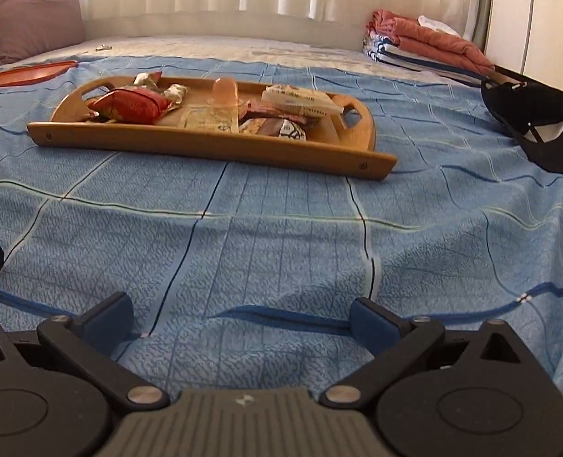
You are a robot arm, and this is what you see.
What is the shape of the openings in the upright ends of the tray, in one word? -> Oval
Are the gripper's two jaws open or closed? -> The gripper's jaws are open, with a wide gap between them.
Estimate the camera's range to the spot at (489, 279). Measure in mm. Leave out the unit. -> 188
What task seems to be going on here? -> Picking or placing packets on a tray
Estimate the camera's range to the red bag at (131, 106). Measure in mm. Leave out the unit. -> 299
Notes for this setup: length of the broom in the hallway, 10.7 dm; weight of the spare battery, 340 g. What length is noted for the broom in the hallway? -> The broom in the hallway is noted as 10.7 dm long.
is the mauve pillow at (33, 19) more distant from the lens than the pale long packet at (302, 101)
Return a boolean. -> True
